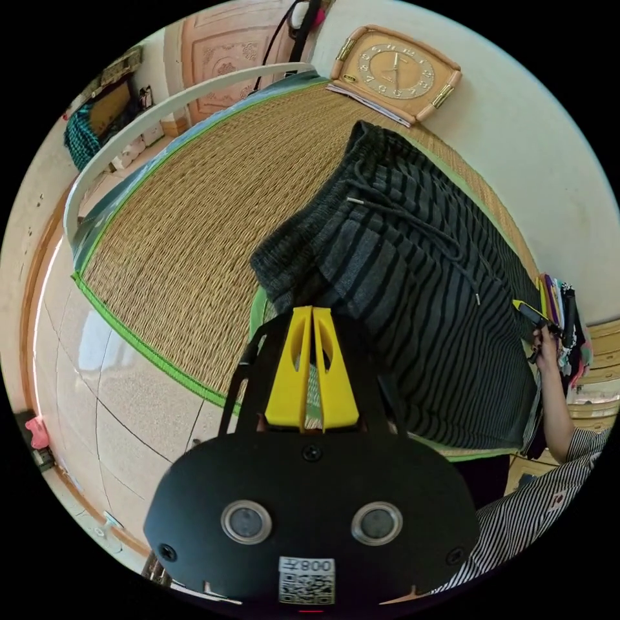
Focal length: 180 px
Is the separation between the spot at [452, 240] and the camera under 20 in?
Yes
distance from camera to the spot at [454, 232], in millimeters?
323 mm
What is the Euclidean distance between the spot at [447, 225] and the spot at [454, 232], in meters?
0.029 m
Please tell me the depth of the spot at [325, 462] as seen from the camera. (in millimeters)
45 mm
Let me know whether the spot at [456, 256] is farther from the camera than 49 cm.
No
